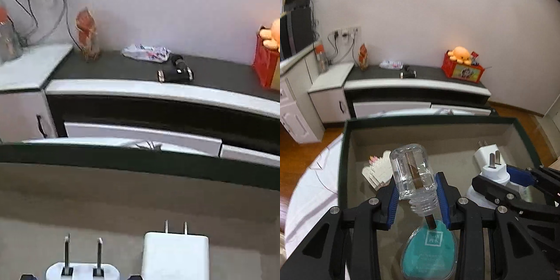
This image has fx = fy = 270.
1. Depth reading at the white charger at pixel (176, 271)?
5.3 inches
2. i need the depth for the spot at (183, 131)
39.2 inches
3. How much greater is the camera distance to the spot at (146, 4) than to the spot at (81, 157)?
35.0 inches
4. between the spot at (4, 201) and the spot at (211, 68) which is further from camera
the spot at (211, 68)
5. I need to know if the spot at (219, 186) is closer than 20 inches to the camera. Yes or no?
yes
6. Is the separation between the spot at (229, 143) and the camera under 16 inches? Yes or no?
no
